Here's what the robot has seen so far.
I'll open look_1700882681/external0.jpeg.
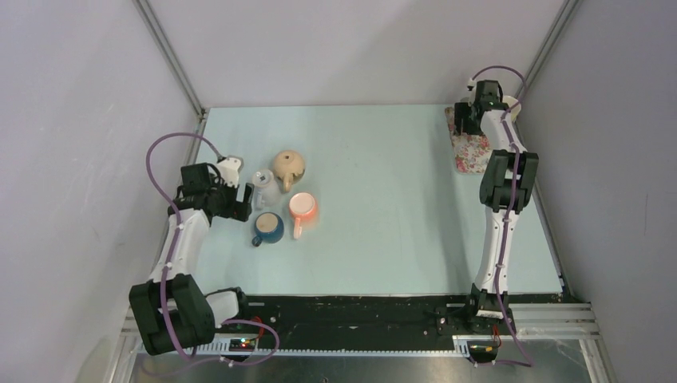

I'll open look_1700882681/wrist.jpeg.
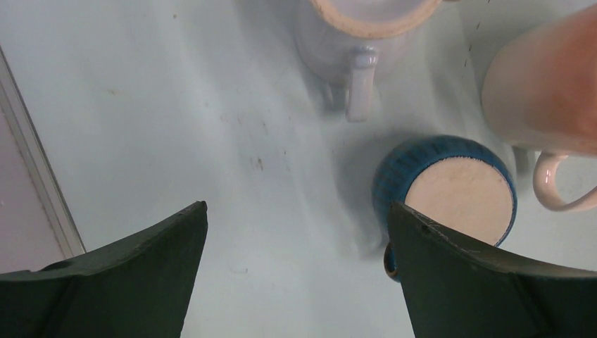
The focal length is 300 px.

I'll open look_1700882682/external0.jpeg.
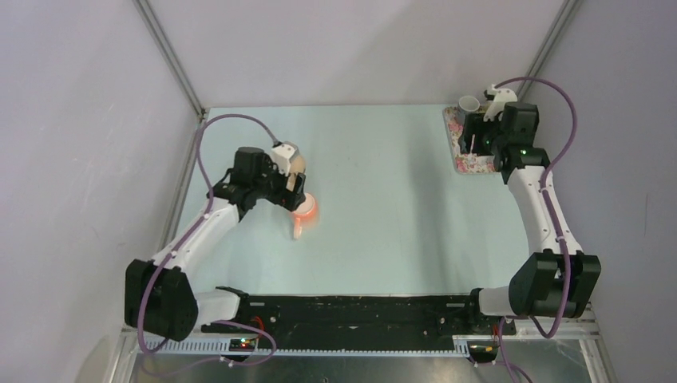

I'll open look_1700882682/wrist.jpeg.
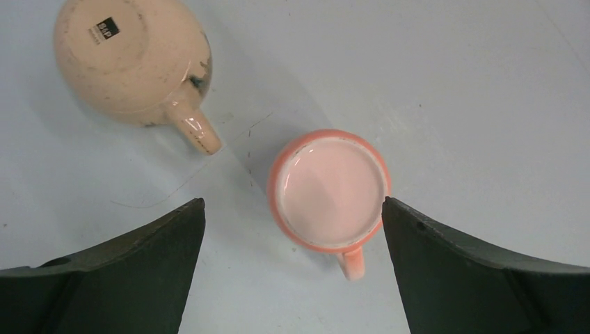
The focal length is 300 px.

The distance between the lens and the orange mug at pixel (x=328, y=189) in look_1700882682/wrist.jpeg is 0.191 m.
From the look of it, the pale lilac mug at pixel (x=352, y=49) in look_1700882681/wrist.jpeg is 0.158 m from the camera.
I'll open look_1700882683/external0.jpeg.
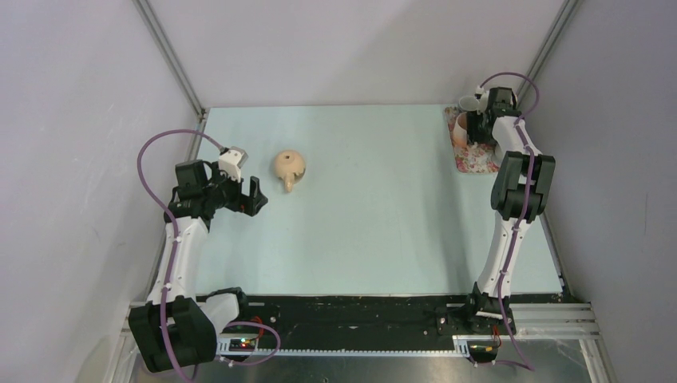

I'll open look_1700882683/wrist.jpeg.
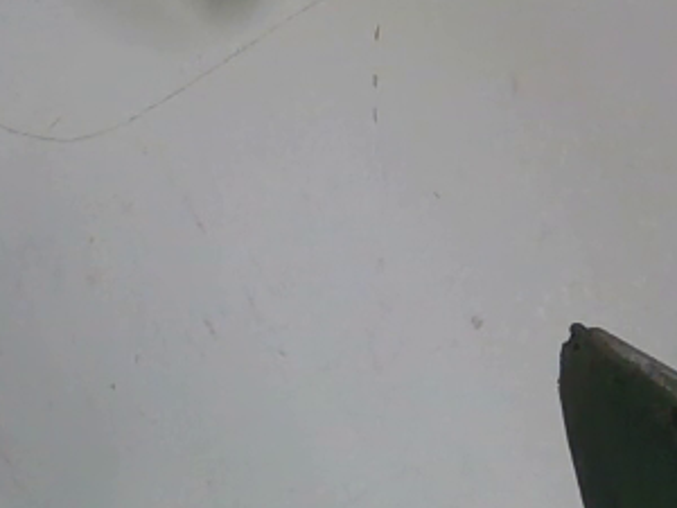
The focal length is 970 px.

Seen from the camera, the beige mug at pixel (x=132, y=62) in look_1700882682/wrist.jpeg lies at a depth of 0.183 m.
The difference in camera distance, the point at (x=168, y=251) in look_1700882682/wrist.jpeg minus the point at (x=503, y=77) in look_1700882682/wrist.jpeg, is -0.183 m.
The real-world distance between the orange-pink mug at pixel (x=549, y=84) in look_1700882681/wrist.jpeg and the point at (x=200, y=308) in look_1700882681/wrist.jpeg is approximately 0.296 m.
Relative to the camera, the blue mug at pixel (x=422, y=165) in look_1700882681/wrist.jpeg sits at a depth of 0.175 m.
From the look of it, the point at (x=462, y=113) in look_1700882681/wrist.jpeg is 0.227 m from the camera.
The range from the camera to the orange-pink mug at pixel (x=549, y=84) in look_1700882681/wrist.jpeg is 0.159 m.
